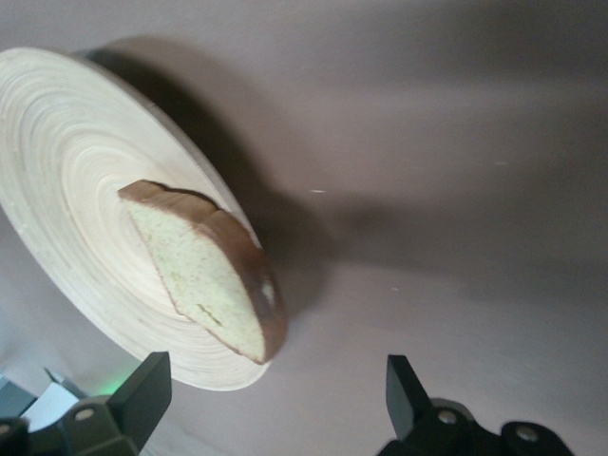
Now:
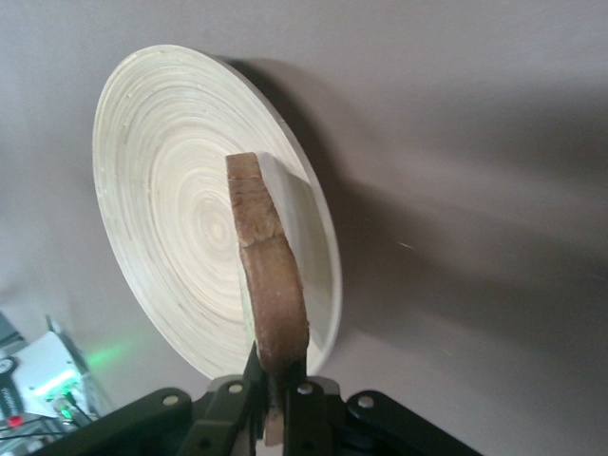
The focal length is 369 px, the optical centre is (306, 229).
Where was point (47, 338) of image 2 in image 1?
[51, 390]
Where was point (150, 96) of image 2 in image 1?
[26, 113]
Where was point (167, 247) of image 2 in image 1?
[109, 266]
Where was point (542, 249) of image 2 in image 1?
[442, 150]
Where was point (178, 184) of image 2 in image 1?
[93, 199]
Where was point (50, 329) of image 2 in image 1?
[53, 380]
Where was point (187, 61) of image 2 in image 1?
[36, 61]
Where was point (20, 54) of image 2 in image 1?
out of view
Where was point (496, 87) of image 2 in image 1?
out of view
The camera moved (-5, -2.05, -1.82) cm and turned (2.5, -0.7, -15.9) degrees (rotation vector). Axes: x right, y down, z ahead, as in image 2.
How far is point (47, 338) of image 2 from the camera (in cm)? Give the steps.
In image 1: (51, 390)
Lens distortion: small
Without the rotation = (51, 390) rotated by (-2.5, 0.7, 15.9) degrees = (17, 331)
Disparity in x = 17 − 47 = -30 px
Pixels from centre = 17 − 306 = -289 px
Depth = (focal length × move right − pixels from centre × move ahead) / disparity = (369 × (-5) − (-289) × (-1.82)) / (-30) = (-1845 − 525.98) / (-30) = -2370.98 / (-30) = 79.0 cm
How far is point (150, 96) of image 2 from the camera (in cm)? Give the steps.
In image 1: (26, 113)
Lens distortion: small
Without the rotation = (26, 113) rotated by (-2.5, 0.7, 15.9) degrees = (77, 62)
Disparity in x = 77 − 150 = -73 px
Pixels from centre = 77 − 306 = -229 px
Depth = (focal length × move right − pixels from centre × move ahead) / disparity = (369 × (-5) − (-229) × (-1.82)) / (-73) = (-1845 − 416.78) / (-73) = -2261.78 / (-73) = 31.0 cm
